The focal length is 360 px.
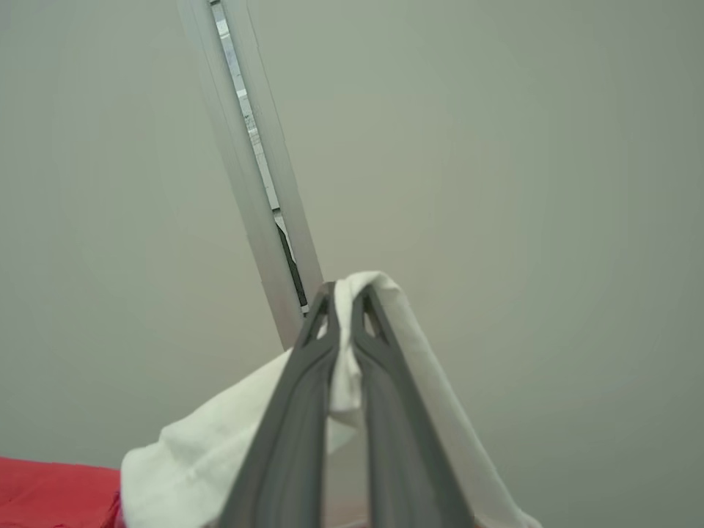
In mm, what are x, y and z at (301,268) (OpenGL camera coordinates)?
(-67, -6, -478)

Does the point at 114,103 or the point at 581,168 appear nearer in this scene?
the point at 581,168

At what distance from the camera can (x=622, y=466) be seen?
0.450m

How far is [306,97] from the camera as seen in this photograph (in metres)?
0.444

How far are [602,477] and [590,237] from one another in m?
0.302

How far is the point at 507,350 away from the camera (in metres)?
0.451

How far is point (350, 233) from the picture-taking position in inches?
18.14

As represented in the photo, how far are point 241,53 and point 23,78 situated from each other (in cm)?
32.0

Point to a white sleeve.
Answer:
(195,455)

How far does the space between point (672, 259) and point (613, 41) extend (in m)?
0.245

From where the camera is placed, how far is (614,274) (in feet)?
1.379

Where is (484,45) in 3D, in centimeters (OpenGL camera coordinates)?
(14.9, 24.7, -40.9)

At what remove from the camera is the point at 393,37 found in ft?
1.383

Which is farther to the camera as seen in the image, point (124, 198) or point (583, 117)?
point (124, 198)

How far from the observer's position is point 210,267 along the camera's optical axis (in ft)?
1.579

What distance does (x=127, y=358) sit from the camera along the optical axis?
513 mm

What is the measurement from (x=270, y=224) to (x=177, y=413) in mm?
312
